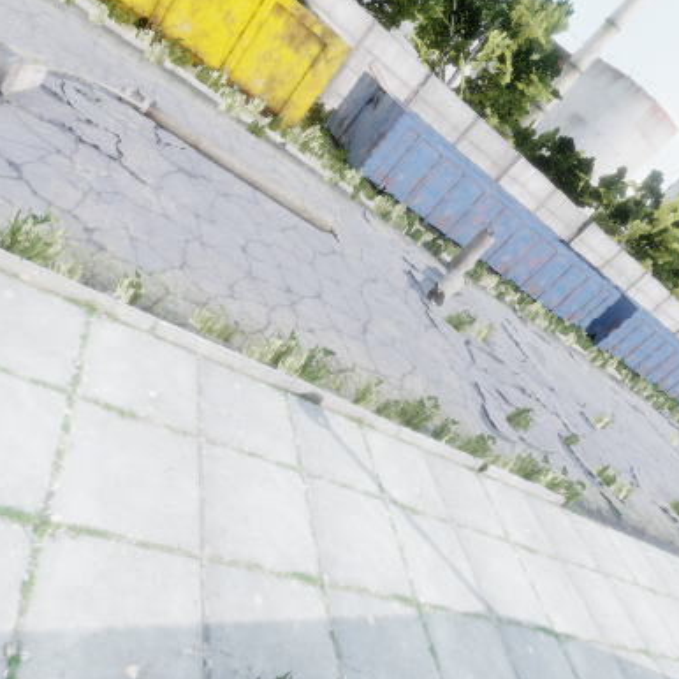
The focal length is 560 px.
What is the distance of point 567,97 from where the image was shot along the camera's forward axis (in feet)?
202

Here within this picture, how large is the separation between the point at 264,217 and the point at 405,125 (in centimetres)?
812

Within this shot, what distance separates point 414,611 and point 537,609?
6.46 feet

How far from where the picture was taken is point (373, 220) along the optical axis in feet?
44.5

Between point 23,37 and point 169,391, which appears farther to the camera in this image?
point 23,37

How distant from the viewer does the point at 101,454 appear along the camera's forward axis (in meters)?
3.68

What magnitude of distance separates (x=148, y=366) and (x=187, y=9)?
11021mm

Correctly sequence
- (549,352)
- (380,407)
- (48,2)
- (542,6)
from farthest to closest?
(542,6)
(549,352)
(48,2)
(380,407)

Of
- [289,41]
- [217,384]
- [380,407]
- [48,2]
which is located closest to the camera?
[217,384]

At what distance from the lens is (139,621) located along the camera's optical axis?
122 inches

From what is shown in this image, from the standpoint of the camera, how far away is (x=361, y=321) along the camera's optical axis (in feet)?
27.7

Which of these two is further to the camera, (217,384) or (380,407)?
(380,407)

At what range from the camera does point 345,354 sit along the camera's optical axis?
7.23m

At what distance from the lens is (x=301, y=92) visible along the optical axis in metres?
13.9

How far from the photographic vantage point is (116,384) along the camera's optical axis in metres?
4.22

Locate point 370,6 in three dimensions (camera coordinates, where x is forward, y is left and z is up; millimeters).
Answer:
(23035, -1281, 13975)

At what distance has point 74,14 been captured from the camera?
10.1 meters

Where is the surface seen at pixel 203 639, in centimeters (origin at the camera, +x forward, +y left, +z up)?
(326, 78, -170)

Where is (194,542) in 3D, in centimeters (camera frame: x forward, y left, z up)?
(368, 94, -131)

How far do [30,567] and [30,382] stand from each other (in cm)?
128

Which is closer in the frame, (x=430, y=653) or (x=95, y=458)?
(x=95, y=458)

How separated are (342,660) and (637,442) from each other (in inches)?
549

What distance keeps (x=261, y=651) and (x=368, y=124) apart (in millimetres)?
15560
